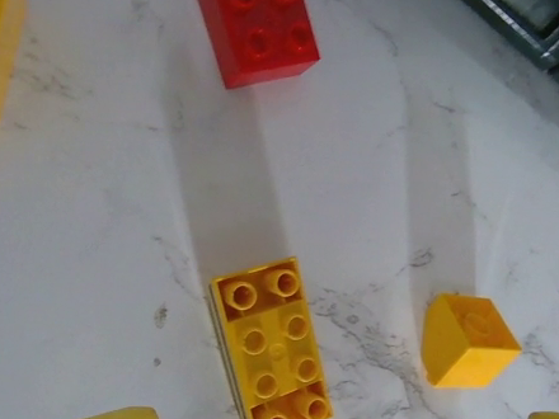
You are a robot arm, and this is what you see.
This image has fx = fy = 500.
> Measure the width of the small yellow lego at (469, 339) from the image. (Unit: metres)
0.041 metres
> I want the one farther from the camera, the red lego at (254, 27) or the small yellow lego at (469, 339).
the small yellow lego
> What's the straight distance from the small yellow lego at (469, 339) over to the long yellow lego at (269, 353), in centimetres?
8.5 centimetres
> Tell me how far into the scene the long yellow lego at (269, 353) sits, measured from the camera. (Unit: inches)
6.9 inches
